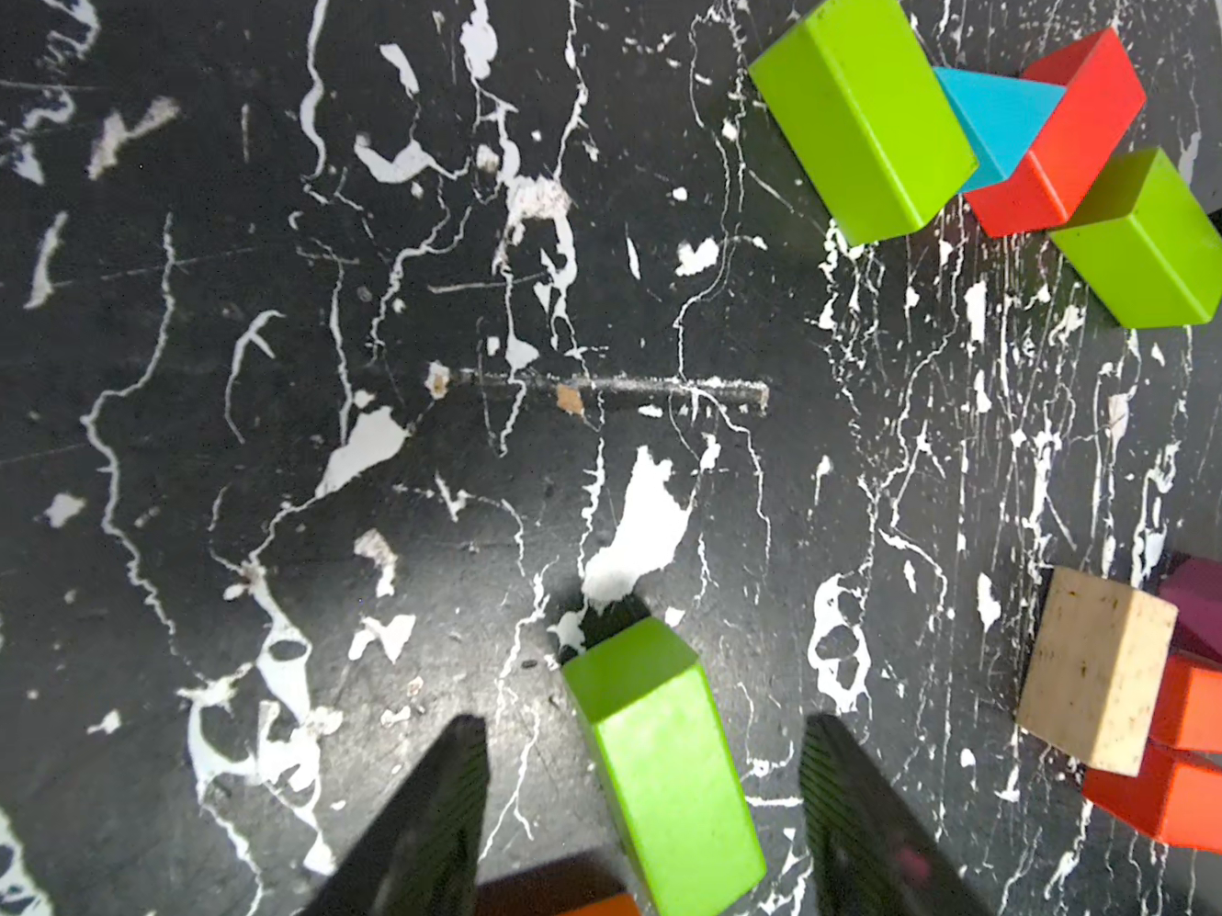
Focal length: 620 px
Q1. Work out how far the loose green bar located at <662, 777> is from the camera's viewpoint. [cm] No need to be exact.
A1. 14

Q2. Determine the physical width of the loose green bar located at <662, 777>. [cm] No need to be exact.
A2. 3

